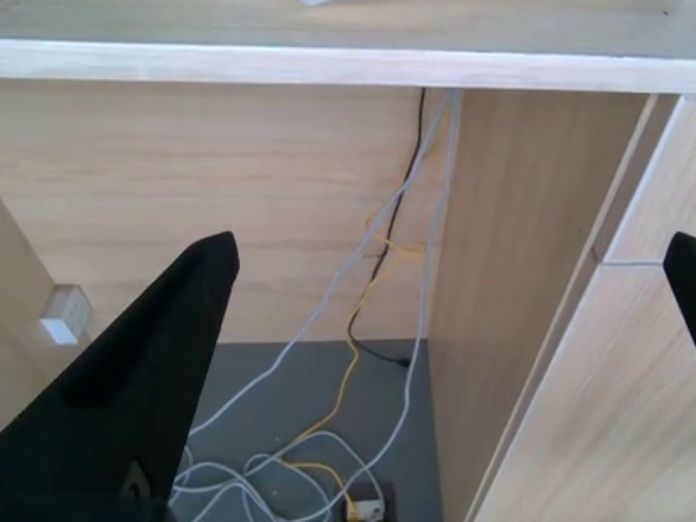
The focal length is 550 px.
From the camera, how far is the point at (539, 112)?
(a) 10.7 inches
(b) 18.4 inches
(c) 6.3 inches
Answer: (b) 18.4 inches
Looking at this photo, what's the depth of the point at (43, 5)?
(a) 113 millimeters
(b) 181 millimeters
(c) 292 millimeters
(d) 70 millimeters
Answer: (c) 292 millimeters
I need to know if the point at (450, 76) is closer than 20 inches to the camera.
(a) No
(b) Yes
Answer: (b) Yes
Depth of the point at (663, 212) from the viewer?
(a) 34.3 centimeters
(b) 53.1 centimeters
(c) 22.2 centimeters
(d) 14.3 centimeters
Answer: (a) 34.3 centimeters
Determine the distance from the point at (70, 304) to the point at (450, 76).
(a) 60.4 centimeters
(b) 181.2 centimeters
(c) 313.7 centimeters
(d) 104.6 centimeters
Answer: (d) 104.6 centimeters
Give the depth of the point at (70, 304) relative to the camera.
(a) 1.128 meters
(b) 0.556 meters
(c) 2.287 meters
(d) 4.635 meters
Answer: (a) 1.128 meters
